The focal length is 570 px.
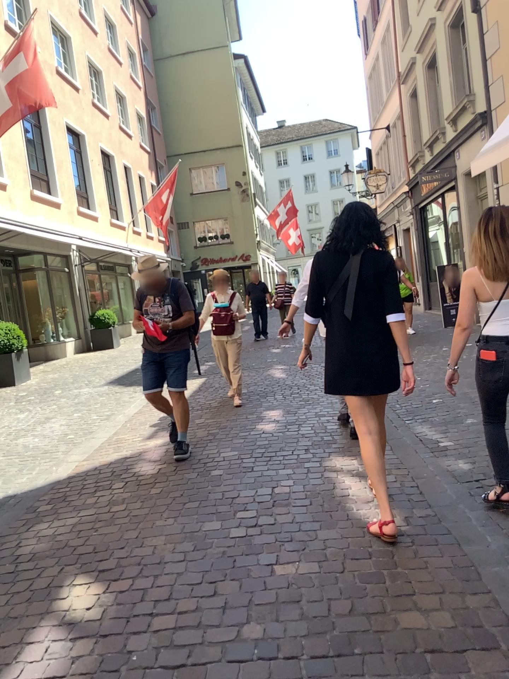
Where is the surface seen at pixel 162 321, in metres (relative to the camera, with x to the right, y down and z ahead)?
(-0.72, -0.13, 4.33)

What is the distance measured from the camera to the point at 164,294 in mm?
4422

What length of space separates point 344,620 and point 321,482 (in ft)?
4.80

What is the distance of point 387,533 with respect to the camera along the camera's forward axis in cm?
272

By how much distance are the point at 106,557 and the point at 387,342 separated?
70.8 inches

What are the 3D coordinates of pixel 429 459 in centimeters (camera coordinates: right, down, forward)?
(119, 83, 387)

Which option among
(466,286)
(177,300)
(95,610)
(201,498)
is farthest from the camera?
(177,300)

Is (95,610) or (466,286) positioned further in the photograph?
(466,286)

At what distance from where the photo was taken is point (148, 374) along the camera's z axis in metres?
4.46

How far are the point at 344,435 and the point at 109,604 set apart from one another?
2.55 m

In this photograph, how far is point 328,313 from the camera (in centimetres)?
293

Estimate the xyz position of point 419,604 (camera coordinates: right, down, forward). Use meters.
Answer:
(0.64, 1.04, 2.21)

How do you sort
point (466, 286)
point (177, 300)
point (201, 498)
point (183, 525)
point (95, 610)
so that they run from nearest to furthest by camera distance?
point (95, 610), point (466, 286), point (183, 525), point (201, 498), point (177, 300)

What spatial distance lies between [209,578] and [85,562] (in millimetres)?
727

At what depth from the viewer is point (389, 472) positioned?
367 centimetres

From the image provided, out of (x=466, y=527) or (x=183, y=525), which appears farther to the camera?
(x=183, y=525)

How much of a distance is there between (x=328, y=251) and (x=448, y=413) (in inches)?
101

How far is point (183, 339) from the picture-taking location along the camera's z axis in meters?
4.56

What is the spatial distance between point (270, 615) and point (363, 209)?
6.34ft

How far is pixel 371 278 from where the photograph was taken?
9.37 ft

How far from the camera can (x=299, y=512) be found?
10.4ft

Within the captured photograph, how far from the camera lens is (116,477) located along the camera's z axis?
4172 mm

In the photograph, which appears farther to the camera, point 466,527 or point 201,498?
point 201,498
